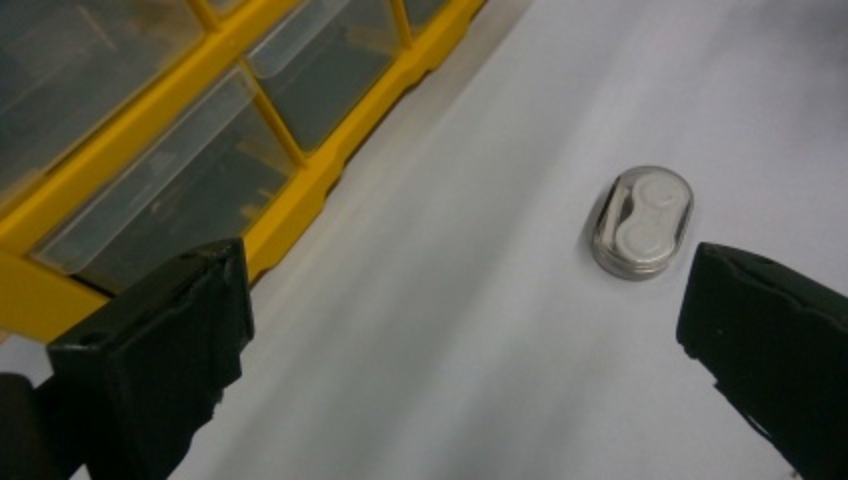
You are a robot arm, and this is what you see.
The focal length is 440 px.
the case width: 4 centimetres.
